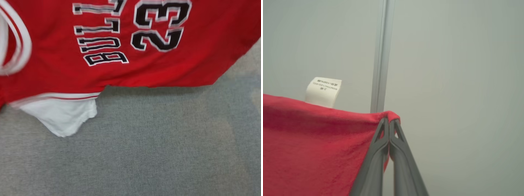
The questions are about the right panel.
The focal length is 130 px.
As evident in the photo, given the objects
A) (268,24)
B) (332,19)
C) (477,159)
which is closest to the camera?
(477,159)

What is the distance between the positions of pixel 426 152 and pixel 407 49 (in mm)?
388

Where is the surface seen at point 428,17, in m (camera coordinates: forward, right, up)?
(0.479, 0.117, 0.271)

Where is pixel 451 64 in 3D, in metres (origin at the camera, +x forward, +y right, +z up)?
(0.464, 0.193, 0.112)

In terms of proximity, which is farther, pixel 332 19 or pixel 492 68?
pixel 332 19

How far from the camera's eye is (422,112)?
502 millimetres

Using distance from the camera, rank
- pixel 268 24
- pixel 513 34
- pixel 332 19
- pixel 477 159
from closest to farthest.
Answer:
pixel 513 34, pixel 477 159, pixel 332 19, pixel 268 24

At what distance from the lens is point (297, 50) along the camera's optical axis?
645mm

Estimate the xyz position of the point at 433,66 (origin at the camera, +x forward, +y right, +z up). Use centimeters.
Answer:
(48.3, 13.7, 10.9)

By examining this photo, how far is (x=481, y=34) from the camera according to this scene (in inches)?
16.96

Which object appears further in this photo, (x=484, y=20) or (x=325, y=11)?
(x=325, y=11)

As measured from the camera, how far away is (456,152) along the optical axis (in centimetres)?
46.8

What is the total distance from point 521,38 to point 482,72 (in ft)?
0.437

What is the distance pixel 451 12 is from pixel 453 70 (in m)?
0.185

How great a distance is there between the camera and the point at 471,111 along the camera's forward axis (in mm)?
451

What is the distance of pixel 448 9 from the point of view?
456 millimetres

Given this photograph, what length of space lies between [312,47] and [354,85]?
0.904ft

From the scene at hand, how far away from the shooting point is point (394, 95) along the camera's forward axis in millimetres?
534

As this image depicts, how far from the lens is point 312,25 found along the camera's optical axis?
2.010ft

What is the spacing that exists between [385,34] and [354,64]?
176mm

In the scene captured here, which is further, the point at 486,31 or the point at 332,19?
the point at 332,19

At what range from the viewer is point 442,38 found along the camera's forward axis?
468 millimetres

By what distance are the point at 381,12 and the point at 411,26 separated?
0.129m
